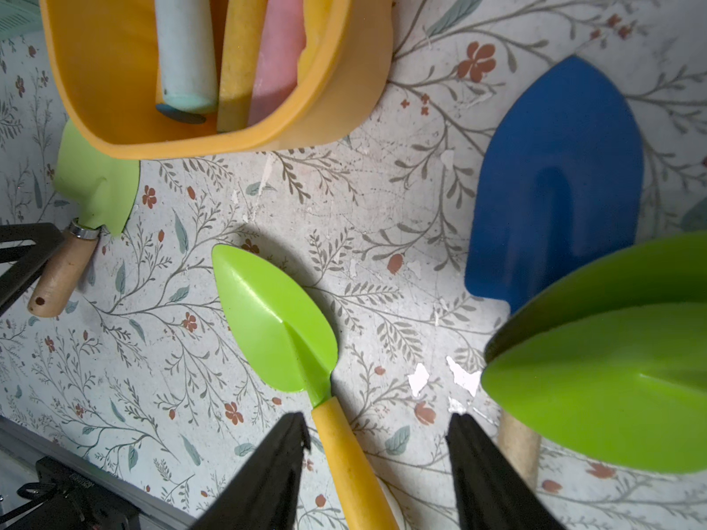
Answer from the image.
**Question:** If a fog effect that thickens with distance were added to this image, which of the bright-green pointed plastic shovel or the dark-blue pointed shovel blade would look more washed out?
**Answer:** the bright-green pointed plastic shovel

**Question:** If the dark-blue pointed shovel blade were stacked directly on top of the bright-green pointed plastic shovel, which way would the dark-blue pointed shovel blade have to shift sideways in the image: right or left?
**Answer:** left

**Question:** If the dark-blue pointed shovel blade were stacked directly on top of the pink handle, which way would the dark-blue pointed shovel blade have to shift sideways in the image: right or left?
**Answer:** left

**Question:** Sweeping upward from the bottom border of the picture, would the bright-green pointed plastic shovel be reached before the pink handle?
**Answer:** yes

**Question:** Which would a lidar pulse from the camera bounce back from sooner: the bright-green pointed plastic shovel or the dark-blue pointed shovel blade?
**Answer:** the dark-blue pointed shovel blade

